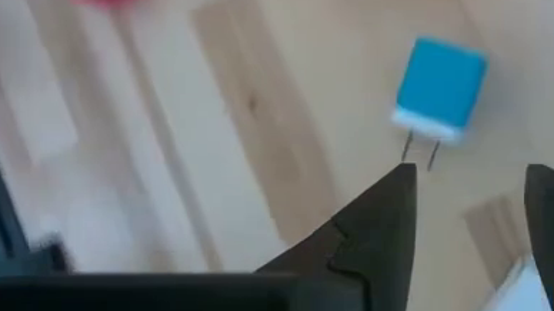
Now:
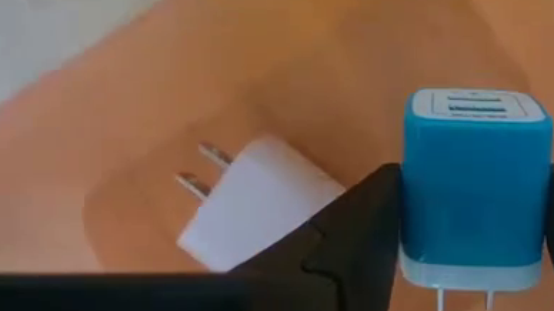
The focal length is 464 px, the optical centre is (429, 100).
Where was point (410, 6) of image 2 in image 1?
out of view
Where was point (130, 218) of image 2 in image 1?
out of view
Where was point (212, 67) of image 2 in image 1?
out of view
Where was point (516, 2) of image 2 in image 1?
out of view
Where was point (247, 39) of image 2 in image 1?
out of view
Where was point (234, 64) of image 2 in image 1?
out of view
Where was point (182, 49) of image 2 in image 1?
out of view
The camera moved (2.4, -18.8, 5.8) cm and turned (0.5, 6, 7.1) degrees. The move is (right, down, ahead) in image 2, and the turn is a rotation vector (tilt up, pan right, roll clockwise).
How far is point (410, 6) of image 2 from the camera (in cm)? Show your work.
Same point in image 1: out of view, so can't triangulate
Depth ≈ 16.5 cm
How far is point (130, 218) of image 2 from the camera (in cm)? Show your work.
Same point in image 1: out of view, so can't triangulate
Depth ≈ 17.0 cm
